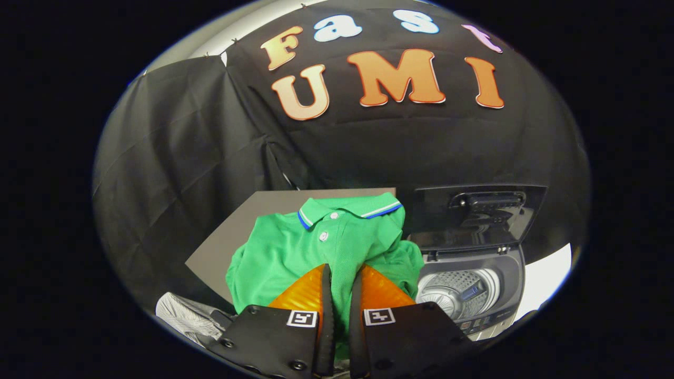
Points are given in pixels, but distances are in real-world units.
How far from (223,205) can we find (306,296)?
0.854m

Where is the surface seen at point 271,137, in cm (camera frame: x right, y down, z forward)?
(-40.1, -36.6, 86.9)

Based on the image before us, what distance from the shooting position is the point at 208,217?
624 mm

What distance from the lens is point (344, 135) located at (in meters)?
0.744

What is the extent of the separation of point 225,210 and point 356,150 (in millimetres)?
749

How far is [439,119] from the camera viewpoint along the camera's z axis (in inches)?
21.88

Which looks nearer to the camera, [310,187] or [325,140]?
[325,140]

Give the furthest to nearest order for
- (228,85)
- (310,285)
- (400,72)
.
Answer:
1. (228,85)
2. (400,72)
3. (310,285)

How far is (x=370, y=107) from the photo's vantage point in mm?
622

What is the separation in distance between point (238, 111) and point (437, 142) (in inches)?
39.96

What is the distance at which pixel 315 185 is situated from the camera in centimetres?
103.2

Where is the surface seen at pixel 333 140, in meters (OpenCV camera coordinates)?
(-0.042, -0.286, 0.783)

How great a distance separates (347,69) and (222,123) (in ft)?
2.193

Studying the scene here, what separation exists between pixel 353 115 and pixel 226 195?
759 millimetres

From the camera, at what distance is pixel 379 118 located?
643 millimetres

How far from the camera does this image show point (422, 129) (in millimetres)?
609

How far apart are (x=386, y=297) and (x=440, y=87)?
30.57 inches

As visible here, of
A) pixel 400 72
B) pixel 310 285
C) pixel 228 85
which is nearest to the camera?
pixel 310 285

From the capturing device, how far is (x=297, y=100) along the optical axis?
2.235 feet

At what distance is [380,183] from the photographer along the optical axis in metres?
0.852

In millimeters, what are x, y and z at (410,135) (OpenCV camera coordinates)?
(296, -283, 645)

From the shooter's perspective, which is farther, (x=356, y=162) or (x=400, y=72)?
(x=356, y=162)
